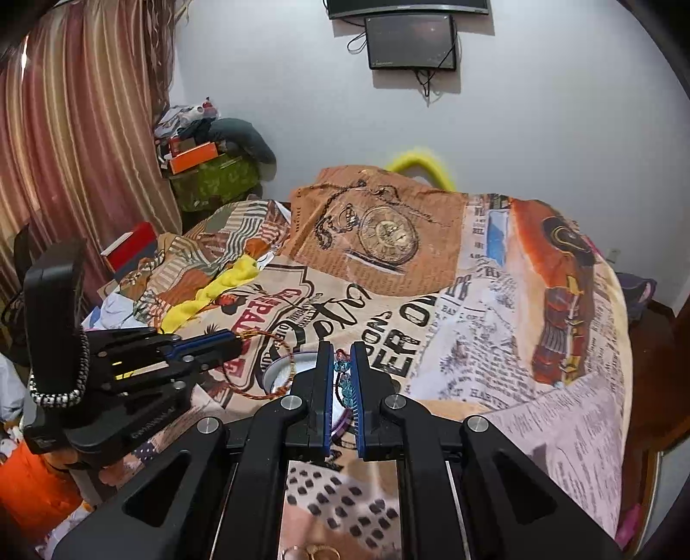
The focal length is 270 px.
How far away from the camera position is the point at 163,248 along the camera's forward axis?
868 mm

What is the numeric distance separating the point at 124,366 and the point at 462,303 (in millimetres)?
387

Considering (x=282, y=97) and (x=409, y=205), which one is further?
(x=282, y=97)

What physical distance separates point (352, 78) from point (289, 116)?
461 millimetres

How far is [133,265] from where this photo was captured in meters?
0.854

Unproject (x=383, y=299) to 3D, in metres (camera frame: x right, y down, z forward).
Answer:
(0.080, 0.024, 0.450)

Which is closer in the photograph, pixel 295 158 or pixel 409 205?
pixel 409 205

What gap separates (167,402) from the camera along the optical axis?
115 mm

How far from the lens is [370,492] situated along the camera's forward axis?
0.159 metres

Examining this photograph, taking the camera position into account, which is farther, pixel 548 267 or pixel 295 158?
pixel 295 158

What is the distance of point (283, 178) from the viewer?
1.637 meters

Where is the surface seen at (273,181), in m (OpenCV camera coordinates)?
(-0.433, -0.706, 1.687)

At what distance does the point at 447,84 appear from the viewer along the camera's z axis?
2.823 ft

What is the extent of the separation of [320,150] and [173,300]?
116.0cm

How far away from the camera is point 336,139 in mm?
1304

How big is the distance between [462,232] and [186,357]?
0.594 m

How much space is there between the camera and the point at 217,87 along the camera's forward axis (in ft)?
4.354
